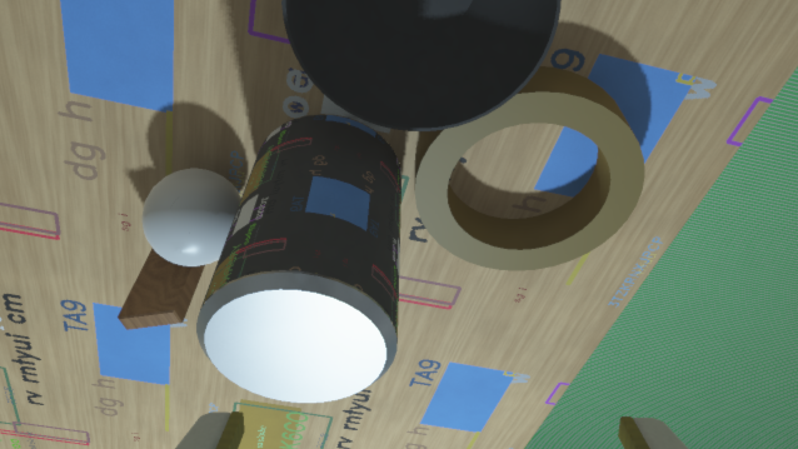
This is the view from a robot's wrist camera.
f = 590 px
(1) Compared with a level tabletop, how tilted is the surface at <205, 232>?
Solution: 37°
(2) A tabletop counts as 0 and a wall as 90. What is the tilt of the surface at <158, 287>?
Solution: 90°
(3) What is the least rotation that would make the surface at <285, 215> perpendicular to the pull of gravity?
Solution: 90°
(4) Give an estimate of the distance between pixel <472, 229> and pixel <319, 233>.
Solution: 11 centimetres
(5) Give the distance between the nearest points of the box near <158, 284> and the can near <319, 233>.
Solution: 4 centimetres
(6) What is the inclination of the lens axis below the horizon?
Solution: 48°
